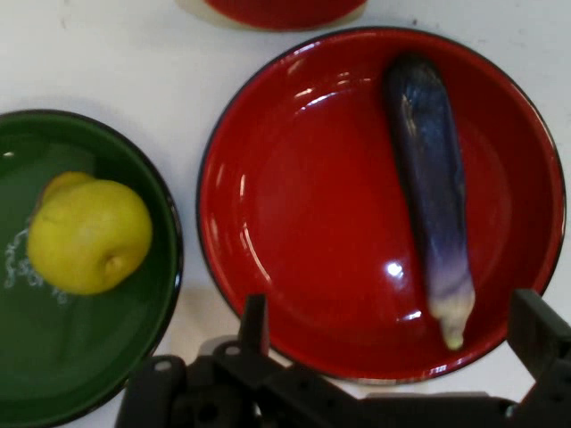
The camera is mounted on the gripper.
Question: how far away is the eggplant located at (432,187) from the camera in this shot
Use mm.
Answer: The depth is 366mm.

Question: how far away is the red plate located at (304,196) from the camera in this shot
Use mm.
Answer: The depth is 396mm.

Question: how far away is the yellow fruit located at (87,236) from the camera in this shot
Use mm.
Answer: The depth is 345mm.

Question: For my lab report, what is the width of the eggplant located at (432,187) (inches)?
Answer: About 1.5in.

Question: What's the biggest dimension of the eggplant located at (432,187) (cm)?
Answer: 19.3cm, roughly.

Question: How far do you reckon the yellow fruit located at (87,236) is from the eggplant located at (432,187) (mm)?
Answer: That's roughly 228mm.

